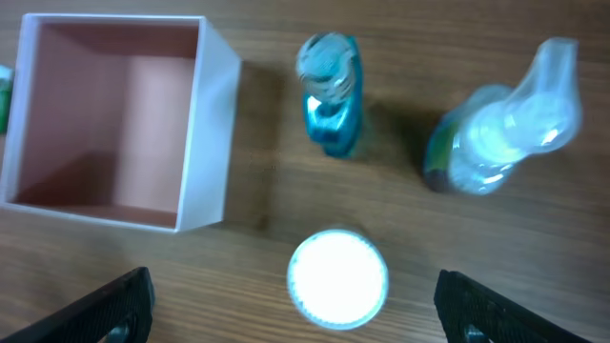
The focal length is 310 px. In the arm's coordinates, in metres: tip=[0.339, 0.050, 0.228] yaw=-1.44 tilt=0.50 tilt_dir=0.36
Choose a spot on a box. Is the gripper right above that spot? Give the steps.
Box: pixel (121, 120)
Spot straight below the gripper: (331, 216)
Gap right in the image ≈ -0.260 m
Gap up in the image ≈ 0.113 m
Image right, in the arm's axes = (cos(yaw), sin(yaw)) = (cos(-1.44), sin(-1.44)) = (0.130, -0.991)
Image up, in the arm's axes = (-sin(yaw), cos(yaw)) = (0.991, 0.130)
Move = gap right × image right + gap up × image up = -0.260 × (0.130, -0.991) + 0.113 × (0.991, 0.130) = (0.078, 0.272) m
Goal = tip + move = (0.339, 0.050) + (0.078, 0.272) = (0.417, 0.322) m
Length of the move = √(0.078² + 0.272²) = 0.283 m
Lined up (within 0.02 m)? 0.283 ≥ 0.02, so no
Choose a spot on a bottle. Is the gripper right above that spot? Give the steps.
Bottle: pixel (511, 124)
Spot straight below the gripper: (331, 216)
Gap right in the image ≈ 0.102 m
Gap up in the image ≈ 0.063 m
Image right, in the arm's axes = (cos(yaw), sin(yaw)) = (cos(-1.44), sin(-1.44)) = (0.130, -0.991)
Image up, in the arm's axes = (-sin(yaw), cos(yaw)) = (0.991, 0.130)
Move = gap right × image right + gap up × image up = 0.102 × (0.130, -0.991) + 0.063 × (0.991, 0.130) = (0.076, -0.093) m
Goal = tip + move = (0.339, 0.050) + (0.076, -0.093) = (0.415, -0.043) m
Length of the move = √(0.076² + (-0.093)²) = 0.120 m
Lined up (within 0.02 m)? 0.120 ≥ 0.02, so no
